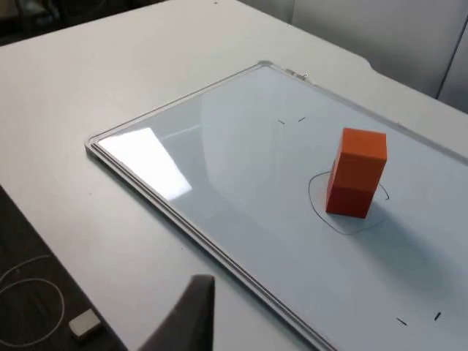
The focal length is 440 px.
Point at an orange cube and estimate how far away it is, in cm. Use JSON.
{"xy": [361, 156], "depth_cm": 48.6}
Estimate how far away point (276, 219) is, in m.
0.55
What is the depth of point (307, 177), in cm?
60.9
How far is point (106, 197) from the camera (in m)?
0.58
